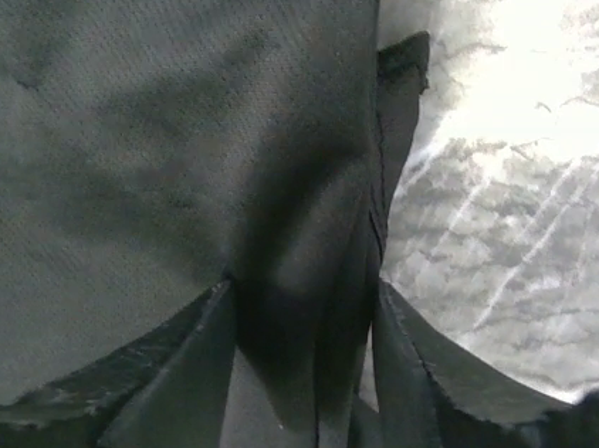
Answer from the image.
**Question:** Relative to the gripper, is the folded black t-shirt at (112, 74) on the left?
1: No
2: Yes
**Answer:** 2

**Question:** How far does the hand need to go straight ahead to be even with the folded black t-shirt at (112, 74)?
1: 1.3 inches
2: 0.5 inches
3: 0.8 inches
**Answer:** 1

